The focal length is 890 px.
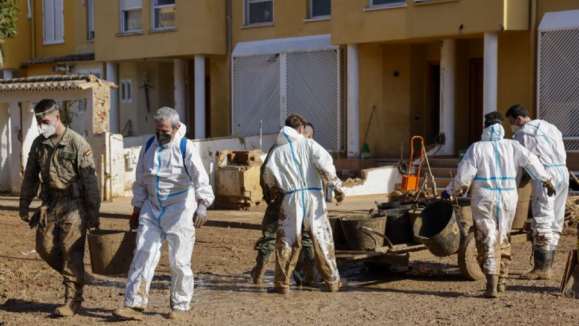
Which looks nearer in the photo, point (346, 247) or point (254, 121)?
point (346, 247)

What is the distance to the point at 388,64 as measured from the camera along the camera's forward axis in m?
22.1

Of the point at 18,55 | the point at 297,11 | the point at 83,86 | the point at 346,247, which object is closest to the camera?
the point at 346,247

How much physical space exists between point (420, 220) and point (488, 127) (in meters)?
1.26

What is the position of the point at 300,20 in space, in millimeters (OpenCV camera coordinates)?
(279, -3770, 23422)

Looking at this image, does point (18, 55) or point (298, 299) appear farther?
point (18, 55)

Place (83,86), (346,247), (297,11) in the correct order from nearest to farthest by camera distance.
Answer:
1. (346,247)
2. (83,86)
3. (297,11)

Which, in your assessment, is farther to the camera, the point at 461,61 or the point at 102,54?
the point at 102,54

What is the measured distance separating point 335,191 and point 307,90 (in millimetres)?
14088

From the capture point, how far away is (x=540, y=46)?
18.7 metres

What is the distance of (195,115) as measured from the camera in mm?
25078

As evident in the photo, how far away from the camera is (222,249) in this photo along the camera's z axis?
12531 millimetres

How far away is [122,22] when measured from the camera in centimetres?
2672

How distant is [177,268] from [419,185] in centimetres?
1179

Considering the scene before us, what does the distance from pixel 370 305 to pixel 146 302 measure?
7.05 feet

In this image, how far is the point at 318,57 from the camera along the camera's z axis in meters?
22.7

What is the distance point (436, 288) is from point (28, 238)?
7.06 m

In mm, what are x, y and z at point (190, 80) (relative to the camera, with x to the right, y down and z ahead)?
(-3055, -2550, 27453)

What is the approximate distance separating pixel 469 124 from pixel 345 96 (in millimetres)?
3180

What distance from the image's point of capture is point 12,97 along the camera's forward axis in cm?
2061

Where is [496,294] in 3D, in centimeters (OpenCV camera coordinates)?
(203, 129, 870)

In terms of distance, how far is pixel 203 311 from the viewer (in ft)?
27.3

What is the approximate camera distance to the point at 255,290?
9.45m
